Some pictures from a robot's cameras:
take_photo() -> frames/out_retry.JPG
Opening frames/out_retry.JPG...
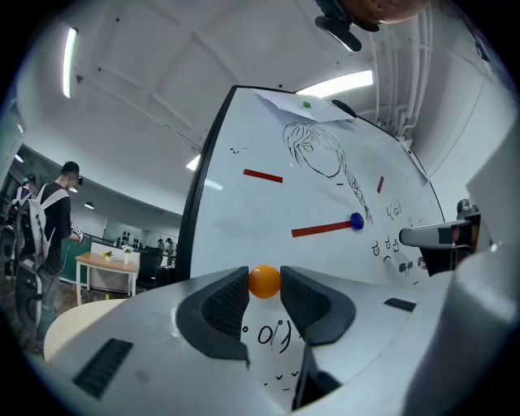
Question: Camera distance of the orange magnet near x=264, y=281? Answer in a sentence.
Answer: In this image, the depth of the orange magnet near x=264, y=281 is roughly 4.2 inches.

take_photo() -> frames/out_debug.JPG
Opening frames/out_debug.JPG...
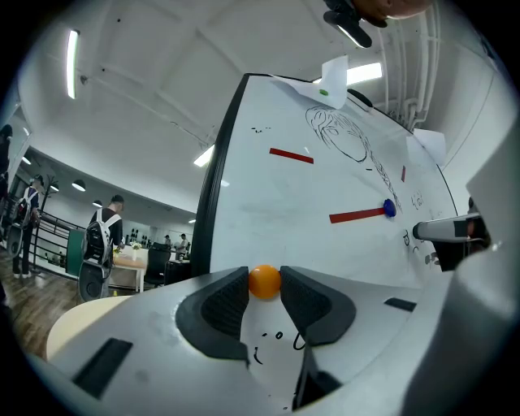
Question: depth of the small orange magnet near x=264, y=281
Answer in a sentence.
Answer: The distance between the lens and the small orange magnet near x=264, y=281 is 4.3 inches.

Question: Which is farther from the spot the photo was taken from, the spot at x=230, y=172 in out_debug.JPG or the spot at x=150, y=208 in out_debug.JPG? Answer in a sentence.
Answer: Given the spot at x=230, y=172 in out_debug.JPG and the spot at x=150, y=208 in out_debug.JPG, the farther one from the lens is the spot at x=150, y=208 in out_debug.JPG.

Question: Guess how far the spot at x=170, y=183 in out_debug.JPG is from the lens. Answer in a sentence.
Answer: The range from the camera to the spot at x=170, y=183 in out_debug.JPG is 108.7 inches.

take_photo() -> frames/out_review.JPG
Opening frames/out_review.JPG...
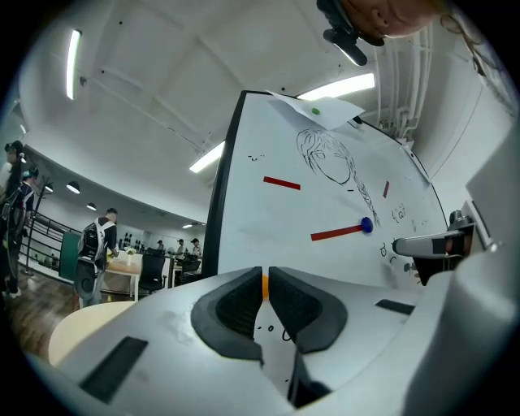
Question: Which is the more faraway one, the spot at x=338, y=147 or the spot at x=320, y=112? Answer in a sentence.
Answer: For the spot at x=338, y=147 versus the spot at x=320, y=112, the deeper object is the spot at x=320, y=112.

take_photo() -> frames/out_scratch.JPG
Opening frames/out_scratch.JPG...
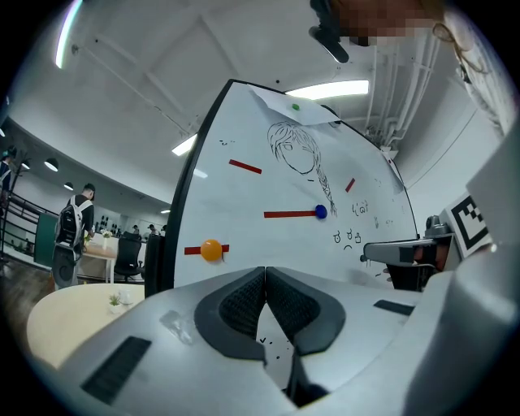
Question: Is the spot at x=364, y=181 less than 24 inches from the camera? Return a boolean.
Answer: True

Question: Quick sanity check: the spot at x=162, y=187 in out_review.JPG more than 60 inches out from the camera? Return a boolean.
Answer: True

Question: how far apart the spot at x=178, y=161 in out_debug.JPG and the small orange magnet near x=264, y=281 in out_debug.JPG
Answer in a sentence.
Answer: distance from the spot at x=178, y=161 in out_debug.JPG to the small orange magnet near x=264, y=281 in out_debug.JPG is roughly 135.7 inches

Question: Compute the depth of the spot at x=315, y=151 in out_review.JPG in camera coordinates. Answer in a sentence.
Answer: Relative to the camera, the spot at x=315, y=151 in out_review.JPG sits at a depth of 9.7 inches.

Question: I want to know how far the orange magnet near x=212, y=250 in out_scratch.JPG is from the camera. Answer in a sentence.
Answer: The orange magnet near x=212, y=250 in out_scratch.JPG sits 6.1 inches from the camera.

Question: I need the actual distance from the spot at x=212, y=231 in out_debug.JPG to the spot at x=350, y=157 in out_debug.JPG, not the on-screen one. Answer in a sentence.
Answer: The real-world distance between the spot at x=212, y=231 in out_debug.JPG and the spot at x=350, y=157 in out_debug.JPG is approximately 9.3 inches.

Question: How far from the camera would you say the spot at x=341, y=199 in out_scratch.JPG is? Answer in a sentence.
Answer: The distance between the lens and the spot at x=341, y=199 in out_scratch.JPG is 10.8 inches.

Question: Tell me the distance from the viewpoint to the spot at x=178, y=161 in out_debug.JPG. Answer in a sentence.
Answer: The depth of the spot at x=178, y=161 in out_debug.JPG is 101.9 inches.

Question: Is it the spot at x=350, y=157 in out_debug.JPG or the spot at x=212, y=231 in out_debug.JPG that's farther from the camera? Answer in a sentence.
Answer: Between the spot at x=350, y=157 in out_debug.JPG and the spot at x=212, y=231 in out_debug.JPG, the object deeper in the scene is the spot at x=350, y=157 in out_debug.JPG.

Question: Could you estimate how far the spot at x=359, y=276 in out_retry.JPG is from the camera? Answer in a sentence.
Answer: The camera sees the spot at x=359, y=276 in out_retry.JPG at a depth of 5.7 inches.

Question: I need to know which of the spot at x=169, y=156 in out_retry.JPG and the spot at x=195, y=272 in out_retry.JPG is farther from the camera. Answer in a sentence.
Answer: Looking at the spot at x=169, y=156 in out_retry.JPG and the spot at x=195, y=272 in out_retry.JPG, the one further back is the spot at x=169, y=156 in out_retry.JPG.

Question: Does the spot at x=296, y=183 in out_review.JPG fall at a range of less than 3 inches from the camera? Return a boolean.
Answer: False

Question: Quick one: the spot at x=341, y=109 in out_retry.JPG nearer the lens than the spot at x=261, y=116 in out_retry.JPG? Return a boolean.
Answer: False

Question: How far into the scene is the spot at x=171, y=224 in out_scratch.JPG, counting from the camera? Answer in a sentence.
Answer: The z-distance from the camera to the spot at x=171, y=224 in out_scratch.JPG is 6.1 inches.

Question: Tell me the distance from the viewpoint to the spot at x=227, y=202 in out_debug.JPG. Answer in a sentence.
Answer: In camera coordinates, the spot at x=227, y=202 in out_debug.JPG has a depth of 5.1 inches.

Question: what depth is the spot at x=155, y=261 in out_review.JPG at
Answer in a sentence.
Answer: Along the camera's viewing axis, the spot at x=155, y=261 in out_review.JPG is 82.2 inches out.

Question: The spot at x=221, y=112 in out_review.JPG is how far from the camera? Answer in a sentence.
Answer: The camera is separated from the spot at x=221, y=112 in out_review.JPG by 78.6 inches.

